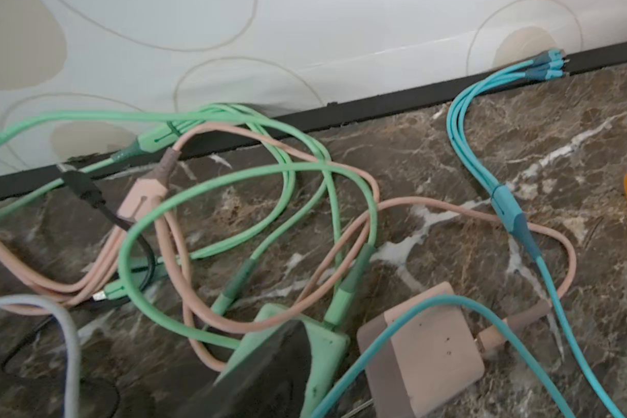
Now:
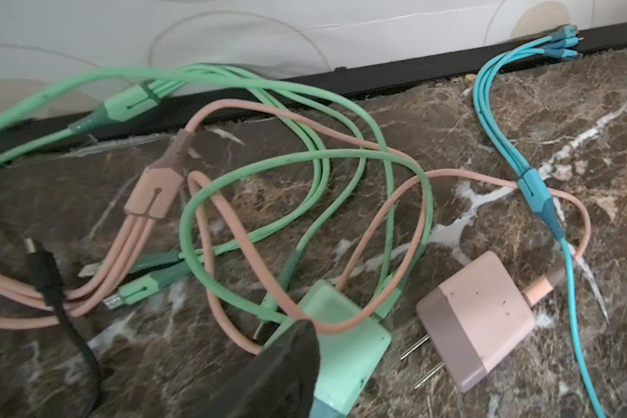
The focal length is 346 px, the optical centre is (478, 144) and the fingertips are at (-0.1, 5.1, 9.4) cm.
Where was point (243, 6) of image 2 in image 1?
[242, 52]
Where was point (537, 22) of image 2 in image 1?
[520, 49]
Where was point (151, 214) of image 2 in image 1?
[136, 218]
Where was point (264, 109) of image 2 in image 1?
[248, 135]
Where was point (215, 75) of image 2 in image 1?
[223, 113]
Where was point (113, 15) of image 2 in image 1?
[144, 65]
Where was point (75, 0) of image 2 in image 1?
[115, 55]
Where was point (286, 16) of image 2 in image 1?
[278, 58]
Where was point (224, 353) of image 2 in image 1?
[172, 353]
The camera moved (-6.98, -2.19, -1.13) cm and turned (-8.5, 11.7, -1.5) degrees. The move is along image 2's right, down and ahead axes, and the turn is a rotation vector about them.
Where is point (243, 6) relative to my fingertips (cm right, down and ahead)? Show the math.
Same point in image 1: (242, 52)
Lens distortion: small
Corrected for the turn = (242, 52) rotated by (8.5, -11.7, 1.5) degrees = (103, -40)
Parallax in x = 103 − 243 = -140 px
Pixels from centre = 103 − 478 = -375 px
Depth = (focal length × move right − pixels from centre × move ahead) / parallax = (346 × (-6.98) − (-375) × (-1.13)) / (-140) = (-2415.08 − 423.75) / (-140) = -2838.83 / (-140) = 20.3 cm
Right of the camera ≈ -13.8 cm
Down from the camera ≈ -7.6 cm
Offset = (right, down, depth) − fingertips = (-13.8, -7.6, 20.3) − (-0.1, 5.1, 9.4) = (-13.7, -12.7, 10.9) cm
Would closing now pinch that exact spot? no
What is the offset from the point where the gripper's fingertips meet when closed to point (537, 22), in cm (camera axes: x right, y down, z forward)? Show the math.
Same point in image 1: (520, 49)
Lens distortion: small
Corrected for the turn = (520, 49) rotated by (8.5, -11.7, 1.5) degrees = (453, -8)
Parallax in x = 453 − 537 = -84 px
Pixels from centre = 453 − 478 = -25 px
Depth = (focal length × move right − pixels from centre × move ahead) / parallax = (346 × (-6.98) − (-25) × (-1.13)) / (-84) = (-2415.08 − 28.25) / (-84) = -2443.33 / (-84) = 29.1 cm
Right of the camera ≈ 4.9 cm
Down from the camera ≈ -9.6 cm
Offset = (right, down, depth) − fingertips = (4.9, -9.6, 29.1) − (-0.1, 5.1, 9.4) = (5.0, -14.7, 19.7) cm
Would closing now pinch that exact spot? no
